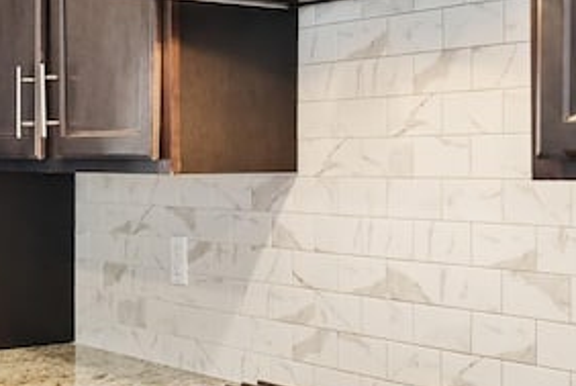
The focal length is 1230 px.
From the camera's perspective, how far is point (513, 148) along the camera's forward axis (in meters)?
2.10

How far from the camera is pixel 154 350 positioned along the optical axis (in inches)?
122

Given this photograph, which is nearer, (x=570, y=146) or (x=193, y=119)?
(x=570, y=146)

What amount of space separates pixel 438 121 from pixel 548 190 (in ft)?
1.01

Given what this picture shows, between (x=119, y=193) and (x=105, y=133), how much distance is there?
0.65m

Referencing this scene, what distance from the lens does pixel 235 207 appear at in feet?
9.21

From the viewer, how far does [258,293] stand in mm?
2750

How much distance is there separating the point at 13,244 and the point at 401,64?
1.38m

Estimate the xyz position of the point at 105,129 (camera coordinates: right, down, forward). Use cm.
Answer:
(-38, -13, 260)

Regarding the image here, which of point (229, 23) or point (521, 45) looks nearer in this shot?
point (521, 45)

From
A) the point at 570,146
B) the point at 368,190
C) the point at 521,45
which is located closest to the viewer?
the point at 570,146

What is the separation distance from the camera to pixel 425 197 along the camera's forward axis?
2.30 meters

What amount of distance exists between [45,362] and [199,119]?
3.06 feet

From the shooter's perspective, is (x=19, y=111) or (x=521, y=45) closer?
(x=521, y=45)

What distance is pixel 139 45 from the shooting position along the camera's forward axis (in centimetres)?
249

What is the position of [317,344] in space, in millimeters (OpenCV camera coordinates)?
(63, 316, 2581)

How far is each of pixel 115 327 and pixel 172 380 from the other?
1.46 ft

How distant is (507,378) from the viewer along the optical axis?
6.98 ft

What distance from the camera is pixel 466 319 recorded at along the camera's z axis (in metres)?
2.21

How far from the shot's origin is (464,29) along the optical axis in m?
2.19

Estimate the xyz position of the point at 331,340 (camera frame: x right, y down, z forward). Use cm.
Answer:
(9, 30, 254)

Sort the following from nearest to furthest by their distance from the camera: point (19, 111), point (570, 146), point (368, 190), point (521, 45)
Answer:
point (570, 146), point (521, 45), point (368, 190), point (19, 111)

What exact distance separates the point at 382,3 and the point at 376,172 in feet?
1.09
